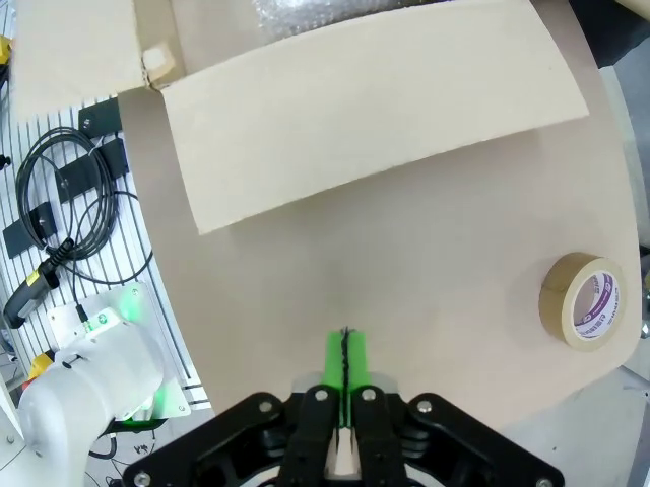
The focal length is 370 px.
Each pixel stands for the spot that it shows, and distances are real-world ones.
distance between point (366,253) and point (589,409): 174.5 cm.
distance point (598,182) to point (455,434): 42.7 cm.
farther from lens, point (455,434) or point (598,182): Point (598,182).
range to point (589,409): 131.6 cm.
range point (216,449) to point (481,121): 25.8 cm.
point (366,253) vs point (481,121) nearer camera: Point (481,121).
depth reading for point (216,449): 8.2 cm.
